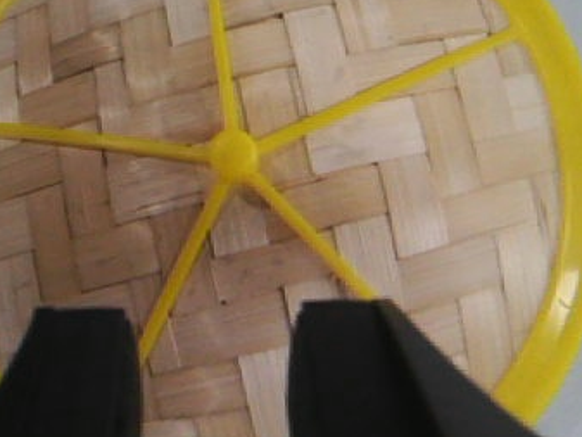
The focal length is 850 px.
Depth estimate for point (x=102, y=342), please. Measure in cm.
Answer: Depth: 10.2 centimetres.
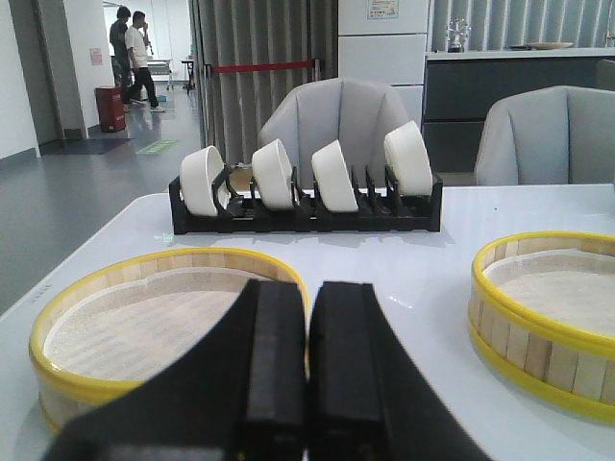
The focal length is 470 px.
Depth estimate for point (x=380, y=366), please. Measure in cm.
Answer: Depth: 8.3 centimetres.
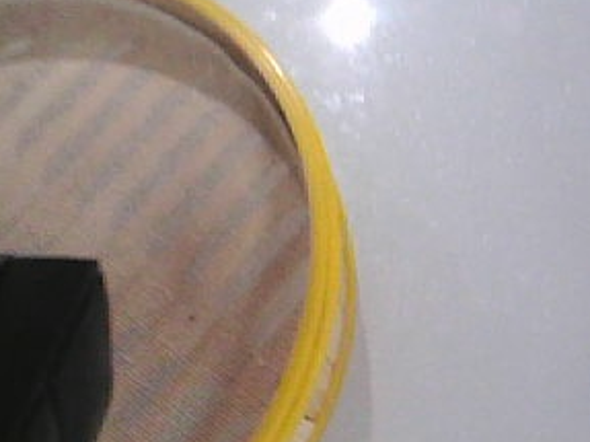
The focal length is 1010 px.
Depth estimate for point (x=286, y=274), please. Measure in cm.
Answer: Depth: 34.3 centimetres.
